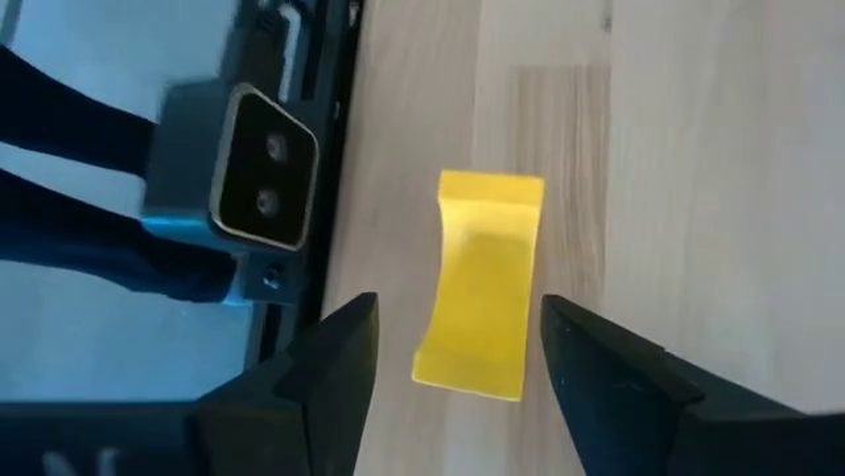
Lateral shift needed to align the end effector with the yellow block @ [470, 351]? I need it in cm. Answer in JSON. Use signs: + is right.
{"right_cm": 0.3}
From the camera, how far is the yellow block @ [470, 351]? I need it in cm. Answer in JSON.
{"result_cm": 11.8}
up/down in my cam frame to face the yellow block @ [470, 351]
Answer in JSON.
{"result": "down"}
